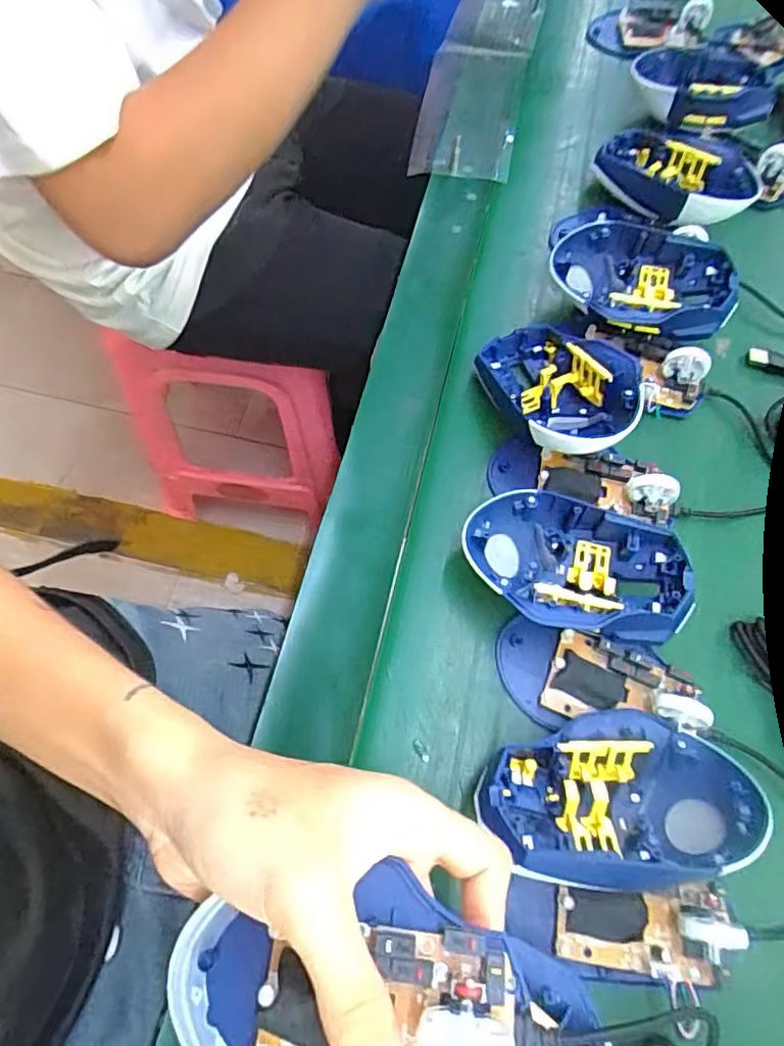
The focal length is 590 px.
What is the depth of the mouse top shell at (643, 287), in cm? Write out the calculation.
Edge pixels: (549, 254), (738, 302)
Real size ≈ 13.2 cm
Size in pixels = √((738 - 549)² + (302 - 254)²) = 195 px
Depth = focal length · real size / size in pixels = 590 · 13.2 / 195 = 39.9 cm
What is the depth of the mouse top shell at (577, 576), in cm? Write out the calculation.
Edge pixels: (461, 532), (694, 607)
Real size ≈ 13.3 cm
Size in pixels = √((694 - 461)² + (607 - 532)²) = 245 px
Depth = focal length · real size / size in pixels = 590 · 13.3 / 245 = 32.0 cm
